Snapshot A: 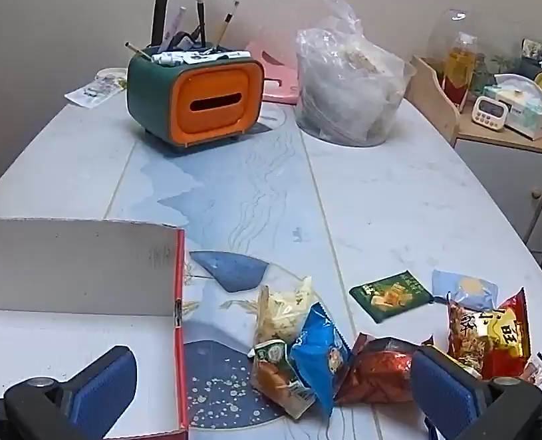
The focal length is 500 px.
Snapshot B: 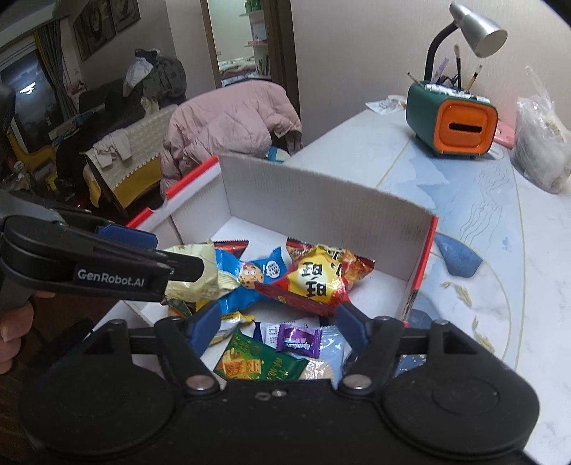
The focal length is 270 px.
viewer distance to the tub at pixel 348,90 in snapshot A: 84.4 cm
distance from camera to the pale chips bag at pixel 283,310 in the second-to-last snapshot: 44.9 cm
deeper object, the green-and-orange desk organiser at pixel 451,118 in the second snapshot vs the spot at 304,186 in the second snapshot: the green-and-orange desk organiser at pixel 451,118 in the second snapshot
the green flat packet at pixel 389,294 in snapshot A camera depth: 53.8 cm
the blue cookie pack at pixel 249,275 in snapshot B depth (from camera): 26.3 cm
